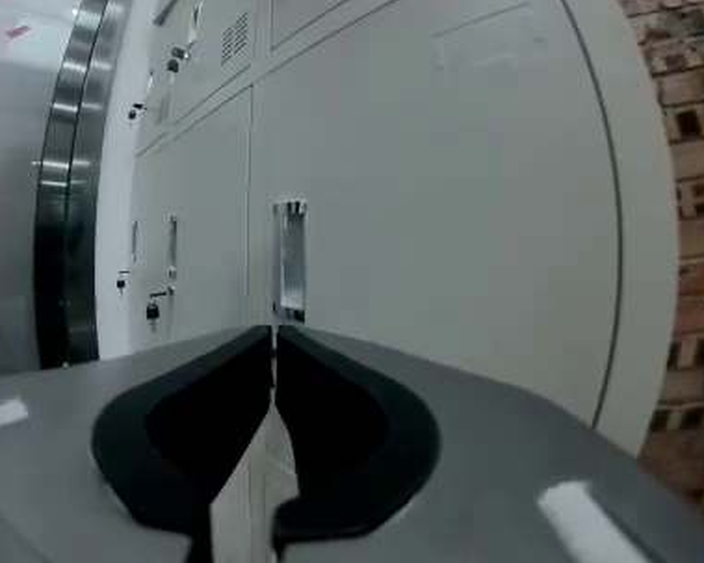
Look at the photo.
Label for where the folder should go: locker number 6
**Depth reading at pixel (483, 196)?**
155 mm

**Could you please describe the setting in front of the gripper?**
The gripper is facing a bank of pale grey metal lockers or cabinets indoors.

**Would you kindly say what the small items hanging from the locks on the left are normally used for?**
Locking and unlocking doors

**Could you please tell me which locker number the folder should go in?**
The folder should go in locker number 6.

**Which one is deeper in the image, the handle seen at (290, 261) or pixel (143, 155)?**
pixel (143, 155)

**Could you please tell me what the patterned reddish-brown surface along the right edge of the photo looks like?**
It looks like a brick wall.

